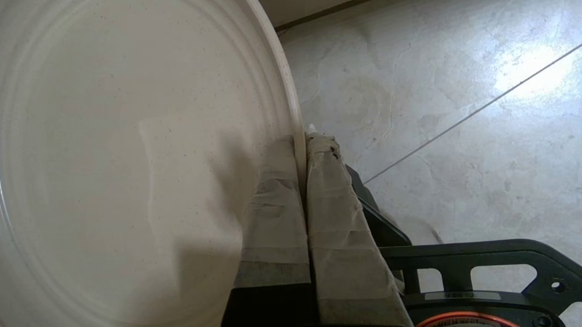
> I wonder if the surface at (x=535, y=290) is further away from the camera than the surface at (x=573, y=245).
No.
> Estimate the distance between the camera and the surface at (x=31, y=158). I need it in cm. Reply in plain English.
The camera sees the surface at (x=31, y=158) at a depth of 18.6 centimeters.
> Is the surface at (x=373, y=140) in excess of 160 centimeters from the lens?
No.
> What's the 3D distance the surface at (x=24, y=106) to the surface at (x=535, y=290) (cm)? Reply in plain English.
The distance of the surface at (x=24, y=106) from the surface at (x=535, y=290) is about 30.4 centimeters.
